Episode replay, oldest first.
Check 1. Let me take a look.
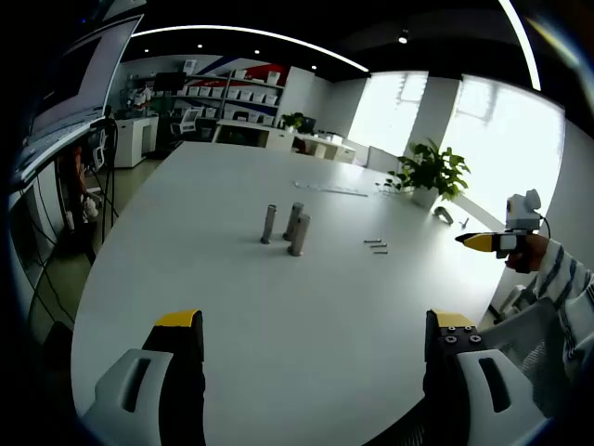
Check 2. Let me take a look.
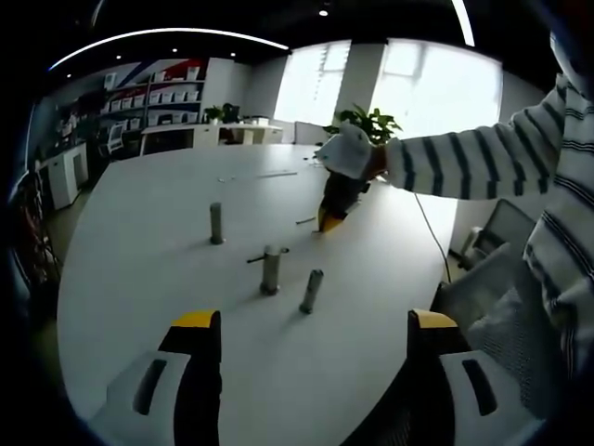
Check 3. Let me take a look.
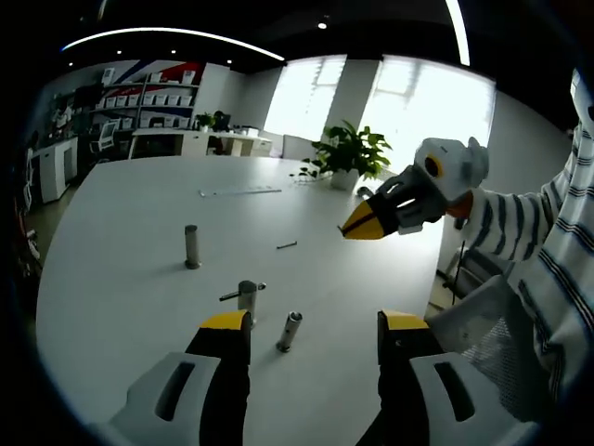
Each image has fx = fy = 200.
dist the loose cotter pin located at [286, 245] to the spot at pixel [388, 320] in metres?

0.31

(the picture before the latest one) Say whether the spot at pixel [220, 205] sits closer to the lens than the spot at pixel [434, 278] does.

yes

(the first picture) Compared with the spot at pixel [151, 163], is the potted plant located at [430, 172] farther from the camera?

no

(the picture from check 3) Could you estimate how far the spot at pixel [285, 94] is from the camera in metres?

3.47

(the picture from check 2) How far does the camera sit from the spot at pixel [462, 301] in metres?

0.23

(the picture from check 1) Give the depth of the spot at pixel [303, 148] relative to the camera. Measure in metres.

4.05

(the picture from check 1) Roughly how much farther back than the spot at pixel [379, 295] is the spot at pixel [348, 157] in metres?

2.94

